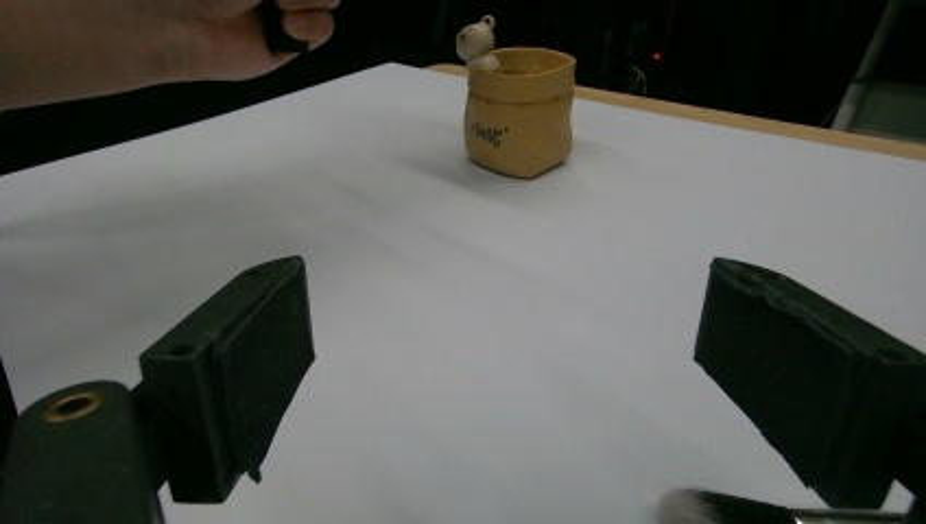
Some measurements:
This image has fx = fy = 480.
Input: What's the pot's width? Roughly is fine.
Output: 8 centimeters.
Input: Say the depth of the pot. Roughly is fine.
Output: 32 centimeters.
